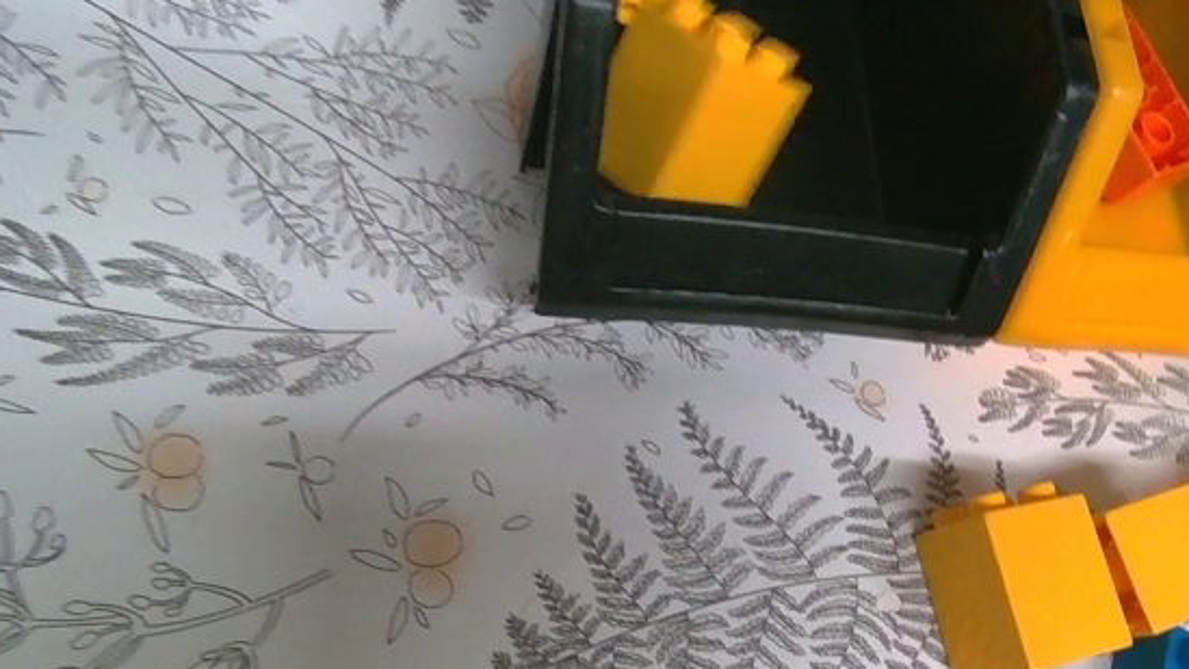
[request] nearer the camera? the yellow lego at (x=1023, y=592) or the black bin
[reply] the yellow lego
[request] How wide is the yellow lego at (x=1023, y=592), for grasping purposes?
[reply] approx. 4.3 centimeters
